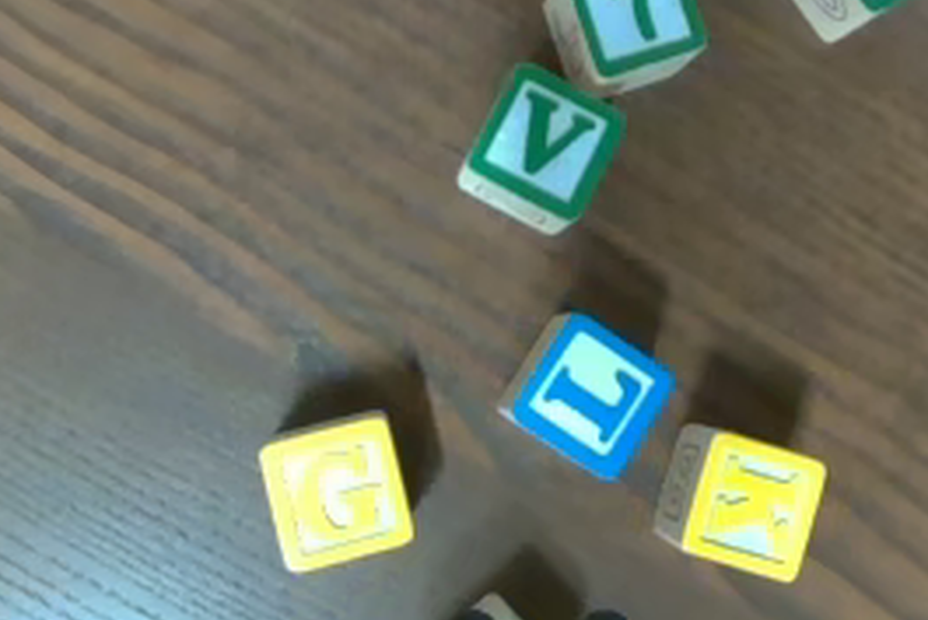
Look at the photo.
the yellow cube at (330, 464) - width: 0.030 metres
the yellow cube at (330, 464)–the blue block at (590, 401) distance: 0.062 metres
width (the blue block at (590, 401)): 0.031 metres
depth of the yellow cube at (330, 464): 0.262 metres
